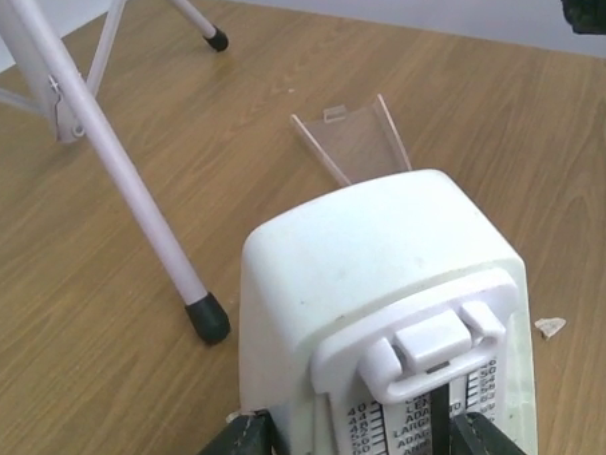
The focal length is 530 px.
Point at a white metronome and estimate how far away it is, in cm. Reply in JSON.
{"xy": [385, 289], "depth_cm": 7.3}
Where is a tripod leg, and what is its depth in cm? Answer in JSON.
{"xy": [194, 15], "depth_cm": 49.3}
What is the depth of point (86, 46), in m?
0.58
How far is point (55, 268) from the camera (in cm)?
34.9
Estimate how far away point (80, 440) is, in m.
0.27
